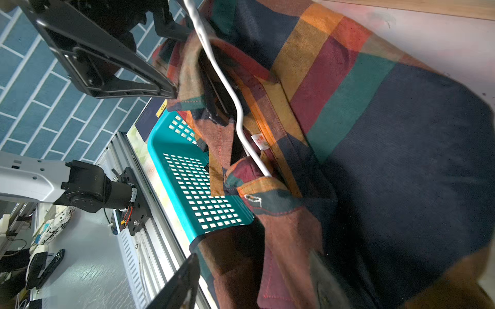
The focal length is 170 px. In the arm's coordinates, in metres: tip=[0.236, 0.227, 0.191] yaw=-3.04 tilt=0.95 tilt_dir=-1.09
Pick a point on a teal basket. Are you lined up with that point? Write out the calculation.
Teal basket: pixel (192, 182)
Going straight down, the gripper lands at: (310, 247)
Gap right in the image ≈ -0.168 m
Gap up in the image ≈ 0.090 m
Image right, in the arm's axes = (cos(yaw), sin(yaw)) = (cos(-3.04), sin(-3.04)) = (-0.995, -0.101)
Image up, in the arm's axes = (-sin(yaw), cos(yaw)) = (0.101, -0.995)
Move = gap right · image right + gap up · image up = -0.168 · (-0.995, -0.101) + 0.090 · (0.101, -0.995) = (0.176, -0.073) m
New position = tip + move = (0.236, 0.227) + (0.176, -0.073) = (0.412, 0.154) m
Length of the move = √(0.176² + (-0.073)²) = 0.191 m
Lined up (within 0.02 m)? 0.191 ≥ 0.02, so no
